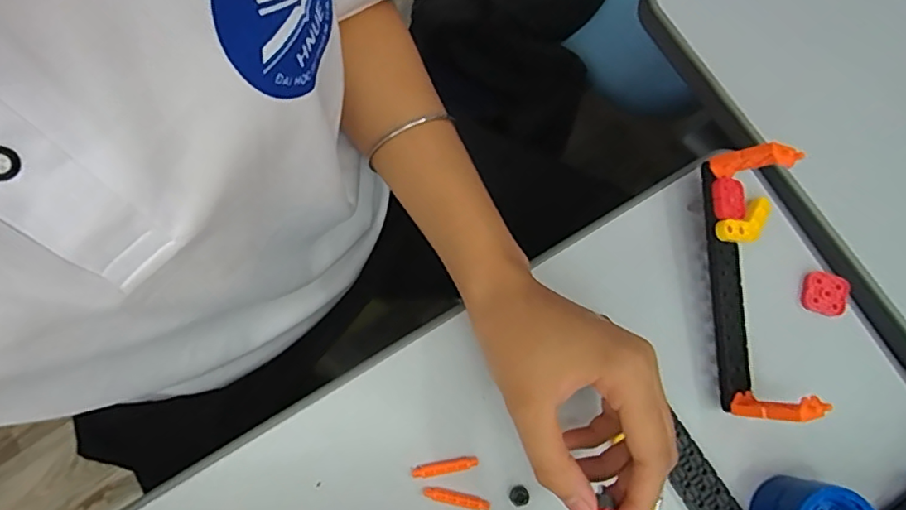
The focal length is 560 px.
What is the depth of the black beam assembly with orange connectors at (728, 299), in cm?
32.9
